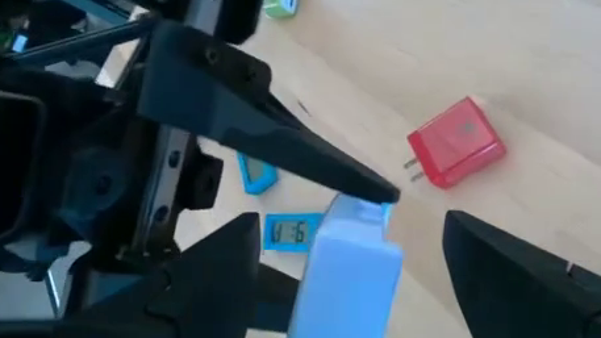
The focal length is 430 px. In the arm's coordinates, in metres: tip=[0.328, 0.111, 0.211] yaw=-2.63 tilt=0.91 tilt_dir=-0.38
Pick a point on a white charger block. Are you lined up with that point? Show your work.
White charger block: pixel (354, 263)
Spot straight below the gripper: (358, 230)
Gap right in the picture: about 0.018 m
Gap up in the picture: about -0.010 m
Picture right, in the arm's axes = (cos(yaw), sin(yaw)) = (cos(-2.63), sin(-2.63)) = (-0.872, -0.490)
Picture up, in the arm's axes = (-sin(yaw), cos(yaw)) = (0.490, -0.872)
Move = gap right * picture right + gap up * picture up = 0.018 * (-0.872, -0.490) + (-0.010) * (0.490, -0.872) = (-0.021, 0.000) m
New position = tip + move = (0.328, 0.111) + (-0.021, 0.000) = (0.307, 0.111) m
Length of the move = sqrt((-0.021)^2 + 0.000^2) = 0.021 m
Lined up (within 0.02 m)? 0.021 >= 0.02, so no
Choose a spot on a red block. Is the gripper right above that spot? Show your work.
Red block: pixel (456, 142)
Spot straight below the gripper: (358, 230)
Gap right in the picture: about -0.044 m, ignoring height (the point only appears right of the landing spot because of the viewpoint)
Gap up in the picture: about 0.087 m
Picture right, in the arm's axes = (cos(yaw), sin(yaw)) = (cos(-2.63), sin(-2.63)) = (-0.872, -0.490)
Picture up, in the arm's axes = (-sin(yaw), cos(yaw)) = (0.490, -0.872)
Move = gap right * picture right + gap up * picture up = -0.044 * (-0.872, -0.490) + 0.087 * (0.490, -0.872) = (0.081, -0.054) m
New position = tip + move = (0.328, 0.111) + (0.081, -0.054) = (0.409, 0.057) m
Length of the move = sqrt(0.081^2 + (-0.054)^2) = 0.097 m
Lined up (within 0.02 m)? 0.097 >= 0.02, so no
